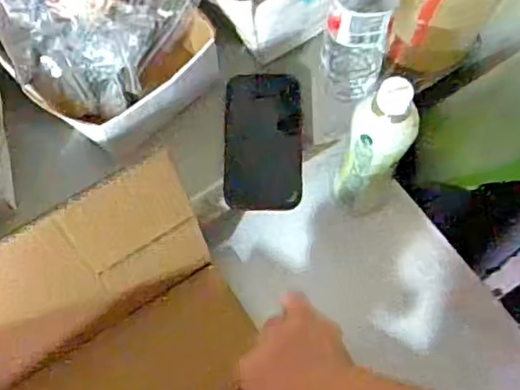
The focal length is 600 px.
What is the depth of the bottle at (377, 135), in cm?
62.1
